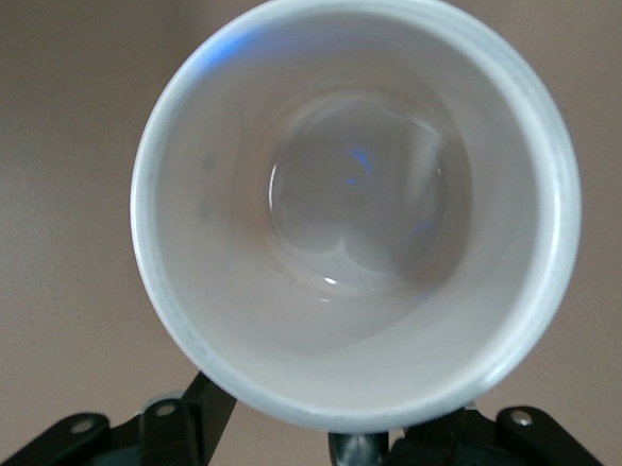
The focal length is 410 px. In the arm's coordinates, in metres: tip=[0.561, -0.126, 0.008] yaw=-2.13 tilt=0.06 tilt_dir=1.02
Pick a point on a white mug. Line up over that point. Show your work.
White mug: pixel (355, 205)
Where the gripper would land: (319, 345)
Error right in the image ≈ 0.016 m
Error up in the image ≈ 0.061 m
Image right, in the arm's axes = (cos(yaw), sin(yaw)) = (cos(-2.13), sin(-2.13)) = (-0.531, -0.848)
Image up, in the arm's axes = (-sin(yaw), cos(yaw)) = (0.848, -0.531)
Move = error right × image right + error up × image up = 0.016 × (-0.531, -0.848) + 0.061 × (0.848, -0.531) = (0.043, -0.046) m
Target = tip + move = (0.561, -0.126) + (0.043, -0.046) = (0.604, -0.172) m
Length of the move = √(0.043² + (-0.046)²) = 0.063 m
Lined up before the move (within 0.02 m)? 0.063 ≥ 0.02, so no
